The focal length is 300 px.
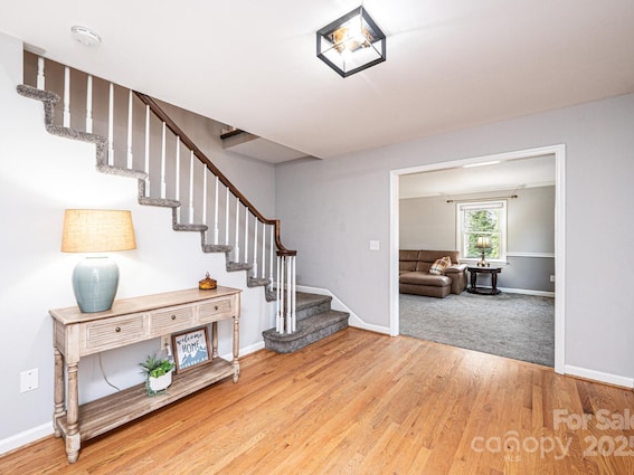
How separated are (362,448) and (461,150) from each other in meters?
2.92

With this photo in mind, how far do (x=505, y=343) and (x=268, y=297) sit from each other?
2748 millimetres

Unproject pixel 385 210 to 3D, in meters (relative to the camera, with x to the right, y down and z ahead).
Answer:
(0.85, -0.34, 3.76)

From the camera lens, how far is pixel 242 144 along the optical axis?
394 centimetres

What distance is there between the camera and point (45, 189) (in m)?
1.82

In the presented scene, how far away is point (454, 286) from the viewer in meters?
6.28

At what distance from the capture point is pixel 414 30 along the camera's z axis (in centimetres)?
167

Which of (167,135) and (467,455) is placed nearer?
(467,455)

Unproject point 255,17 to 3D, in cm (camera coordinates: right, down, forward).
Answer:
(-33, -116, 157)

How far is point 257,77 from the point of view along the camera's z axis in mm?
2152

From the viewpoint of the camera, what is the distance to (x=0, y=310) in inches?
65.4

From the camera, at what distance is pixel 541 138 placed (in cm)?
282

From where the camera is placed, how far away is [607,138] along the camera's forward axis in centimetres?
253

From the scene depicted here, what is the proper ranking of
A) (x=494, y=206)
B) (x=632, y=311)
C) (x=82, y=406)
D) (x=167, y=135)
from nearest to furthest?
(x=82, y=406) < (x=632, y=311) < (x=167, y=135) < (x=494, y=206)

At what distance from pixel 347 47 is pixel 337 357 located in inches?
105

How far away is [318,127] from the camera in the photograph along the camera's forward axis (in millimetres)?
3110

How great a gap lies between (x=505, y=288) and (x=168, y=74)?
7267 millimetres

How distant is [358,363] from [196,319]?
160 cm

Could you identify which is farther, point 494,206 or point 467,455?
point 494,206

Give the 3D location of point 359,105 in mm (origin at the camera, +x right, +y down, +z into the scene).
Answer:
(365, -1147, 2608)

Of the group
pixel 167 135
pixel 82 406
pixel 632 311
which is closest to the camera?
pixel 82 406

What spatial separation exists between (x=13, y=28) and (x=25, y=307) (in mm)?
1590
